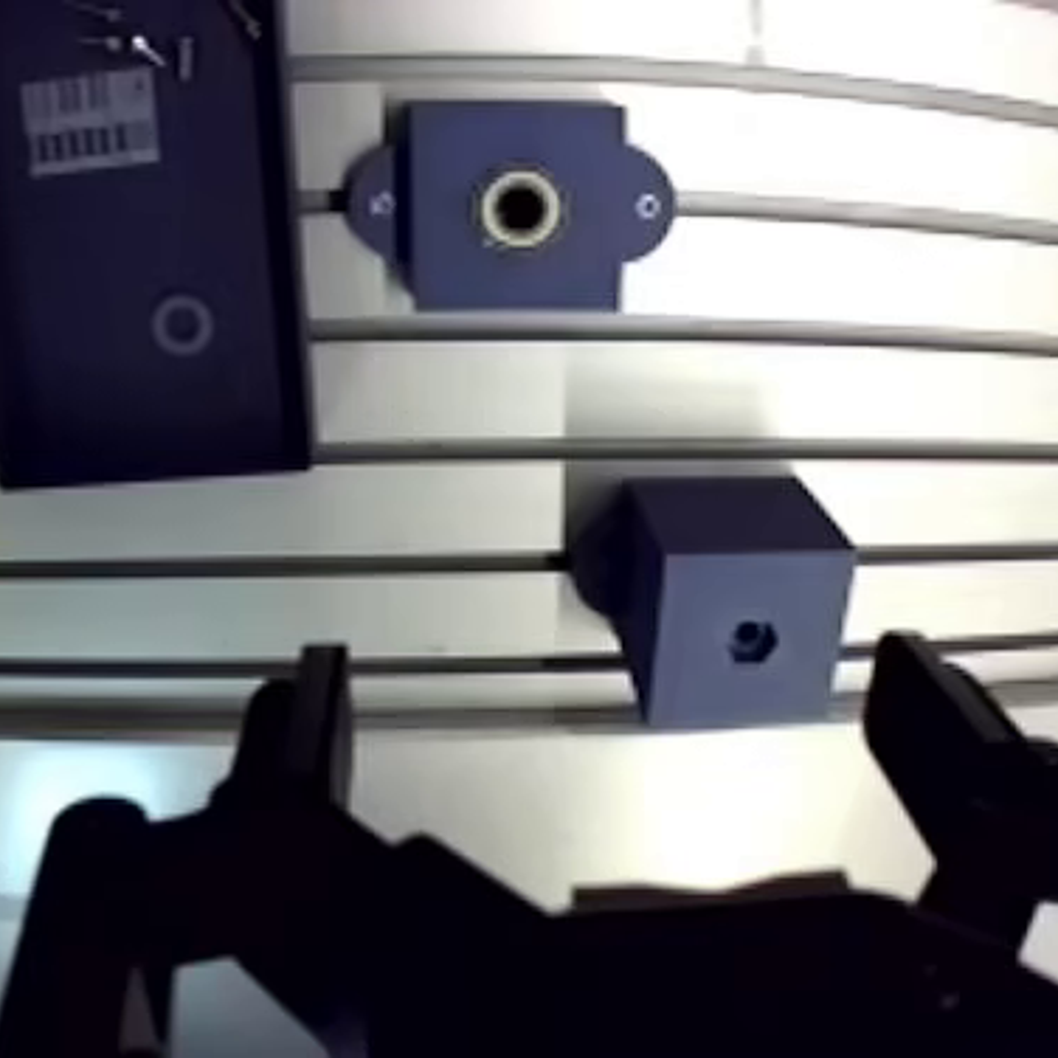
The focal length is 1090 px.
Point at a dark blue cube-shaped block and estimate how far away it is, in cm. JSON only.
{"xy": [735, 597], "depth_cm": 37.9}
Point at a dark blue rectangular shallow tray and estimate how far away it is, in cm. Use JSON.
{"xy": [125, 237], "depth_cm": 38.0}
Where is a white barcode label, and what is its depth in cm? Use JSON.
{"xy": [88, 119], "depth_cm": 35.9}
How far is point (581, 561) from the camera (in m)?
0.445
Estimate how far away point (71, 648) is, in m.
0.464
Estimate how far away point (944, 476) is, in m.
0.436
